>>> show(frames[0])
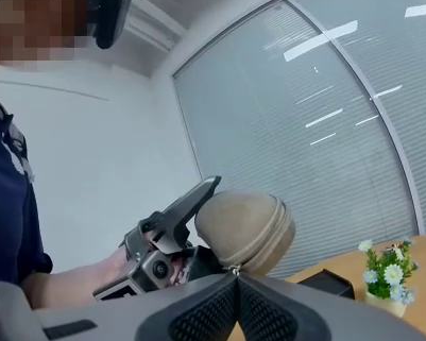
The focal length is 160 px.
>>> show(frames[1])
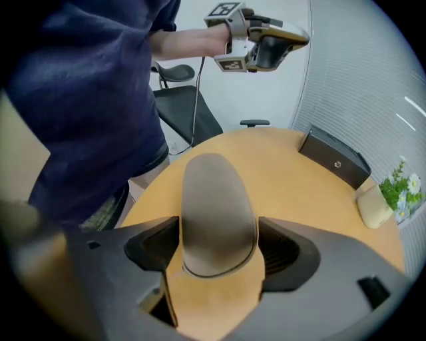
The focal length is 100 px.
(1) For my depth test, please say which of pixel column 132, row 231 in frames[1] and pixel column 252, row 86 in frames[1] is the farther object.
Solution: Pixel column 252, row 86 in frames[1]
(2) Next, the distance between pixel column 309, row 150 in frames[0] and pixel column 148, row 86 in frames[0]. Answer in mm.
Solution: 1544 millimeters
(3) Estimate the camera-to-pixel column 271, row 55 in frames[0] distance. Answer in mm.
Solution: 851 millimeters
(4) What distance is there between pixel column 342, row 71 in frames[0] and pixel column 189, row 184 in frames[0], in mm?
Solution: 1144 millimeters
